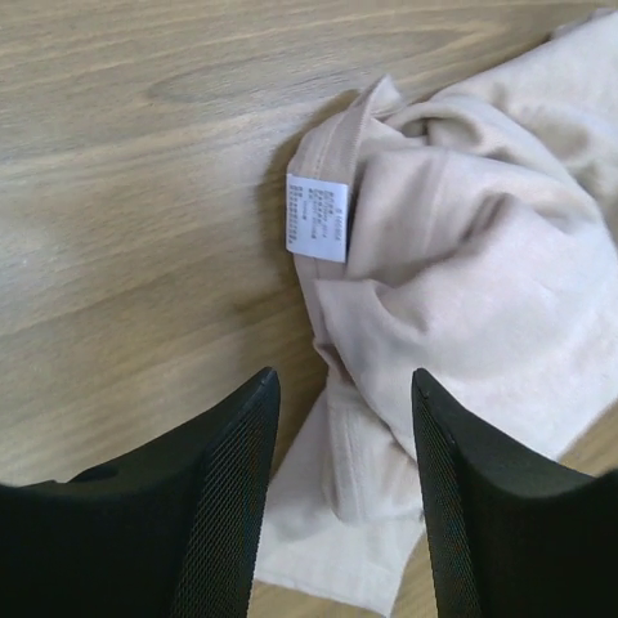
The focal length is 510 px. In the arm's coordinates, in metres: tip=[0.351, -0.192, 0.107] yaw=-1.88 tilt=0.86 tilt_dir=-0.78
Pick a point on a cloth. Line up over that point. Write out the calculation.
Cloth: at (510, 193)
Where the gripper would land: (257, 334)
Gap right in the image: about 0.078 m
Gap up in the image: about 0.058 m
Image right, in the arm's axes = (cos(yaw), sin(yaw)) = (cos(-1.88), sin(-1.88)) = (-0.304, -0.953)
Image up, in the arm's axes = (-sin(yaw), cos(yaw)) = (0.953, -0.304)
Move = gap right * image right + gap up * image up = 0.078 * (-0.304, -0.953) + 0.058 * (0.953, -0.304) = (0.032, -0.092) m
Goal = tip + move = (0.351, -0.192) + (0.032, -0.092) = (0.383, -0.284) m
Distance to move = sqrt(0.032^2 + (-0.092)^2) = 0.097 m
Lined up before moving (within 0.02 m)? 0.097 >= 0.02, so no
